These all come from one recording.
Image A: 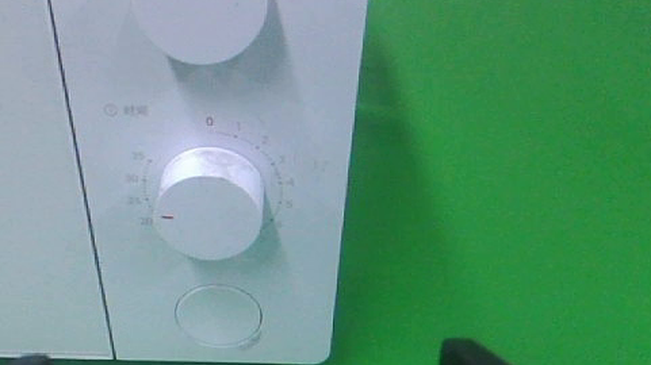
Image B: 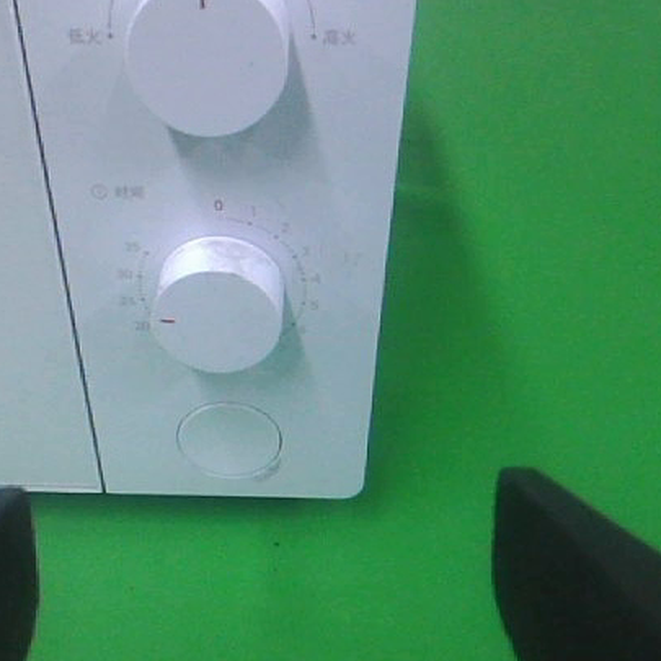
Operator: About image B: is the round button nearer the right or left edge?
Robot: Left.
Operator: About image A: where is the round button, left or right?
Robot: Left.
